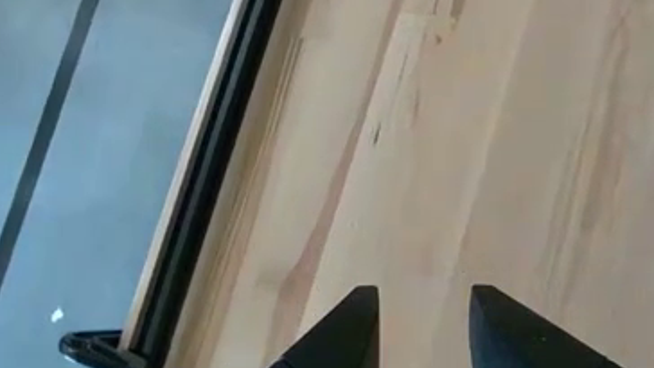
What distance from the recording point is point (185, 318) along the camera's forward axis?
1.412 feet

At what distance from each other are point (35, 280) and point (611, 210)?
173.1 centimetres

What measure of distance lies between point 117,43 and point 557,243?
1666 millimetres

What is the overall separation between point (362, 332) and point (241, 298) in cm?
34.3

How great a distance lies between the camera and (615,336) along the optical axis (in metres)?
0.30

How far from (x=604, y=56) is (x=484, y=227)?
125mm

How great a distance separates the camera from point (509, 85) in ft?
1.19

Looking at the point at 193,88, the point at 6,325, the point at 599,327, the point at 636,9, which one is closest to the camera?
the point at 599,327

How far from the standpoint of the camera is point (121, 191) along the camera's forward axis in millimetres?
1639

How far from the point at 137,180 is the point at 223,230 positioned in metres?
1.27

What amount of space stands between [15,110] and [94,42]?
0.35m

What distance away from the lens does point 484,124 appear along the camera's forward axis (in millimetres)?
364

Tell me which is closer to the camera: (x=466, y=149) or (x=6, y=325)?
(x=466, y=149)

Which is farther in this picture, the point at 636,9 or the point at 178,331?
the point at 178,331

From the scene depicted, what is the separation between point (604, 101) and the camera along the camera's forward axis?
0.33m

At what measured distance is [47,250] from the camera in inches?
67.61

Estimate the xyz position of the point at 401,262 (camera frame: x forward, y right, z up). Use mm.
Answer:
(368, 48, -51)

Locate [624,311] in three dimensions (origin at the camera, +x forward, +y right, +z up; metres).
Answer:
(0.305, 0.165, -0.071)

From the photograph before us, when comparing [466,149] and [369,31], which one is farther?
[369,31]

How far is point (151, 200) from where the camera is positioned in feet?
5.20

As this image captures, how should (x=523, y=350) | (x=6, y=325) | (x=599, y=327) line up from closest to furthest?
(x=523, y=350)
(x=599, y=327)
(x=6, y=325)

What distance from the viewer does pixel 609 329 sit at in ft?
1.00

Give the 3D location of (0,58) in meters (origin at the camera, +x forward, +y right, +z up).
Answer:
(1.979, -1.043, 0.401)
